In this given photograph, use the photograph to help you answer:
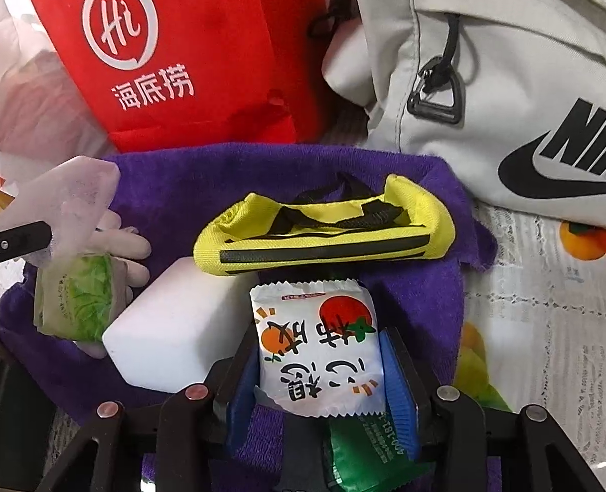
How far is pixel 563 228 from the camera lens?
0.533 feet

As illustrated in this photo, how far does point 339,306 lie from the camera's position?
0.384 ft

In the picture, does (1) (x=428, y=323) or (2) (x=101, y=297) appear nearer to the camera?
(1) (x=428, y=323)

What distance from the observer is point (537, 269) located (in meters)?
0.153

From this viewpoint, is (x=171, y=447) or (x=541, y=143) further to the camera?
(x=541, y=143)

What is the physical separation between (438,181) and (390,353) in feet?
0.348

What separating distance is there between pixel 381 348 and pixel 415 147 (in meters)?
0.125

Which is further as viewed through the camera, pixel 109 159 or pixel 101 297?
pixel 109 159

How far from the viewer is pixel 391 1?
0.127 m

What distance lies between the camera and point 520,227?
17.2cm

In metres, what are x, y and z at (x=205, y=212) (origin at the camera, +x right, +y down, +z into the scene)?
(-0.074, -0.026, 0.225)

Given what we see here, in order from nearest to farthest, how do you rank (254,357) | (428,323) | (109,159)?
1. (254,357)
2. (428,323)
3. (109,159)

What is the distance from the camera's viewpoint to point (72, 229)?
6.56 inches

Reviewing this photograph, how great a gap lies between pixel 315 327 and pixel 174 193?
186mm

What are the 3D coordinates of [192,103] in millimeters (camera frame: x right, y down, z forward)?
(-84, -107, 202)

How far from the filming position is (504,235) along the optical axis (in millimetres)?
172

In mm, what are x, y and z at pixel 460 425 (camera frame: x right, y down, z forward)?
(38, 44, 59)

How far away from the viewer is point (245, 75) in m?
0.175

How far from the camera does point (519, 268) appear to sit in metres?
0.157

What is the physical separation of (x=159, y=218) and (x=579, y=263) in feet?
1.051

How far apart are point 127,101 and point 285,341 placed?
0.244 m

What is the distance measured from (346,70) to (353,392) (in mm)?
188

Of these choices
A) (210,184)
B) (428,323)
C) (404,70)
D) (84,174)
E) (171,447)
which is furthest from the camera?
(210,184)
